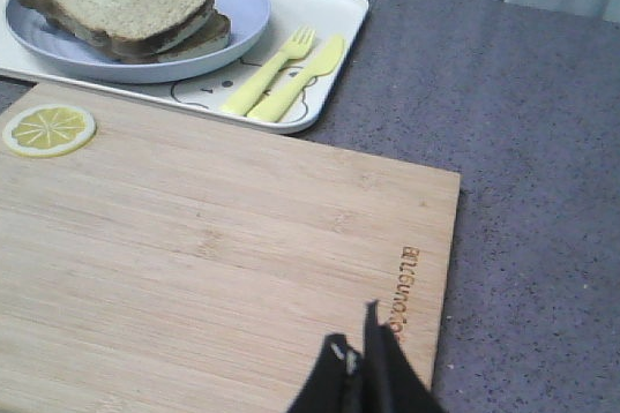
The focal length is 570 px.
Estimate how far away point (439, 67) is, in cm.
55.6
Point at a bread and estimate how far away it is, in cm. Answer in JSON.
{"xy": [134, 7], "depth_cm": 46.3}
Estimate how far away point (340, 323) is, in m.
0.308
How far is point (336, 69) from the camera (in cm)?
51.7
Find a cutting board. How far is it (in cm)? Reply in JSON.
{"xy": [174, 262], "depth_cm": 32.8}
